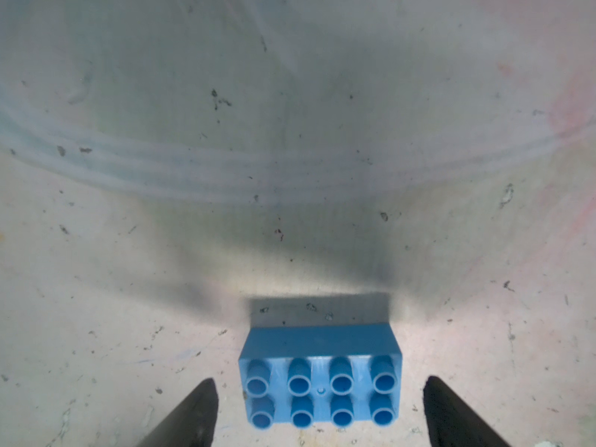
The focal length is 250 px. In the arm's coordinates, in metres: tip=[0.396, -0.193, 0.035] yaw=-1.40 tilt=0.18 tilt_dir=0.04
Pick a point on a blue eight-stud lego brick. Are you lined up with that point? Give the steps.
Blue eight-stud lego brick: at (321, 386)
Spot straight below the gripper: (320, 370)
Gap right in the picture: about 0.001 m
Gap up in the picture: about -0.008 m
Picture right, in the arm's axes = (cos(yaw), sin(yaw)) = (cos(-1.40), sin(-1.40)) = (0.170, -0.985)
Picture up, in the arm's axes = (-sin(yaw), cos(yaw)) = (0.985, 0.170)
Move = gap right * picture right + gap up * picture up = 0.001 * (0.170, -0.985) + (-0.008) * (0.985, 0.170) = (-0.008, -0.002) m
Goal = tip + move = (0.396, -0.193) + (-0.008, -0.002) = (0.388, -0.195) m
Length of the move = sqrt((-0.008)^2 + (-0.002)^2) = 0.008 m
Lined up (within 0.02 m)? 0.008 < 0.02, so yes
